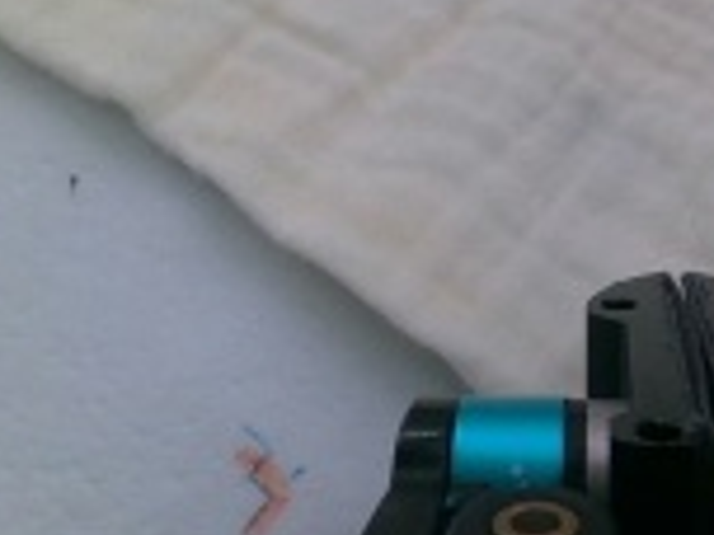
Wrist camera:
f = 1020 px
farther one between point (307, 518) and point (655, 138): Point (655, 138).
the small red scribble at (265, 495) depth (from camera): 0.122m.
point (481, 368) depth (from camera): 0.126m.
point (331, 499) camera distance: 0.120m.
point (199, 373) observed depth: 0.132m.
